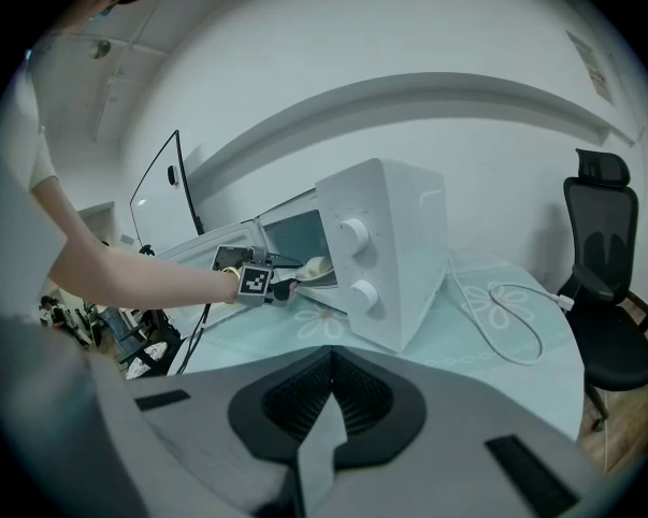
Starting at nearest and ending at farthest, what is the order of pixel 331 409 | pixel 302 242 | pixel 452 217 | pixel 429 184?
pixel 331 409, pixel 429 184, pixel 302 242, pixel 452 217

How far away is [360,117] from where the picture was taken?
63.5 centimetres

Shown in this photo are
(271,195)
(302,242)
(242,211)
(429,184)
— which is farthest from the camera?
(242,211)

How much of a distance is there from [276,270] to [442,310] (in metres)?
0.466

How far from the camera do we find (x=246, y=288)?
0.254 m

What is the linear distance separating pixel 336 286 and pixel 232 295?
0.709 ft

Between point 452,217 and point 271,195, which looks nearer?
point 452,217

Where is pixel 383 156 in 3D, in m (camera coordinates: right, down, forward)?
(0.275, -0.489, 0.670)

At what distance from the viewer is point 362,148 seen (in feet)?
2.252

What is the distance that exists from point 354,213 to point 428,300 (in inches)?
8.27

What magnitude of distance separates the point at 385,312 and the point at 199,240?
0.476 m

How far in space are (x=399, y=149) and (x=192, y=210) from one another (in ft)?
3.760

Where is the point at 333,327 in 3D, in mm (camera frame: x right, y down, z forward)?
(19, 139, 316)

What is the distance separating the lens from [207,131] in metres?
0.739

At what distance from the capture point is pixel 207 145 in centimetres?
76.9

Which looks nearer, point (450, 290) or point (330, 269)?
point (450, 290)

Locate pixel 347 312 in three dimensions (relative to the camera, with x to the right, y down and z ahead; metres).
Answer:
(0.038, 0.086, 0.252)

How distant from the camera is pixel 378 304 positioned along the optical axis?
0.632 ft

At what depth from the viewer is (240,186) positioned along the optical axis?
963mm

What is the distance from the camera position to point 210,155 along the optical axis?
0.785 m

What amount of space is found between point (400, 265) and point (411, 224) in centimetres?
5.1

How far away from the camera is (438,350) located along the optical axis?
0.190 meters
